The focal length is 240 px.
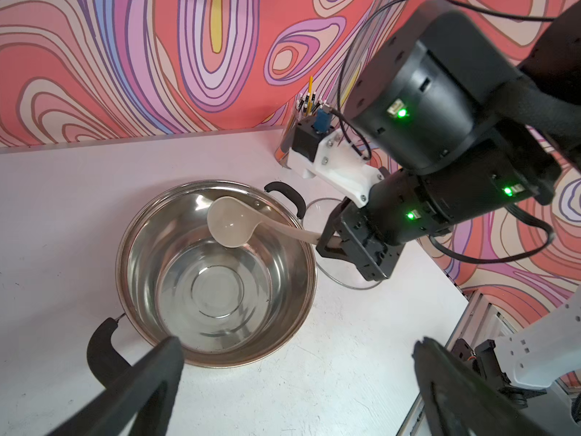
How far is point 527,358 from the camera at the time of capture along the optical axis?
0.329m

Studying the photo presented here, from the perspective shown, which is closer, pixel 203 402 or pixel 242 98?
pixel 203 402

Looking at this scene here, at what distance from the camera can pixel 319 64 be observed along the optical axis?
2.445ft

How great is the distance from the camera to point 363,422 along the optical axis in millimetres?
387

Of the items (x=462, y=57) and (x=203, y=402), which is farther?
(x=203, y=402)

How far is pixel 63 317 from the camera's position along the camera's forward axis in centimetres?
33.2

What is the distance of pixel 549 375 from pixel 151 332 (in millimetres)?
507

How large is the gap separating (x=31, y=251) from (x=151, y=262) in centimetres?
16.6

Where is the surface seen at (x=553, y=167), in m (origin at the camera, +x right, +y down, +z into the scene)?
(0.160, -0.029, 0.142)

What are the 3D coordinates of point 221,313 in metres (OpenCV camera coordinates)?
(-0.112, 0.146, 0.406)

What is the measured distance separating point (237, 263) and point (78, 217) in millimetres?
263

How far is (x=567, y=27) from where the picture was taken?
0.398ft

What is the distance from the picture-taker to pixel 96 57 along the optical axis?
434 millimetres

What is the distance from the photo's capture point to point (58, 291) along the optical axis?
0.345 metres

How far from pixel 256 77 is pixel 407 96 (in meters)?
0.624

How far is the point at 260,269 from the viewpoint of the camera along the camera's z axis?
0.470 metres

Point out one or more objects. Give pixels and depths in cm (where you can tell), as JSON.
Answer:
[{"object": "spoon", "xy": [230, 222]}, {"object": "steel pot", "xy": [171, 230], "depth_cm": 38.9}]
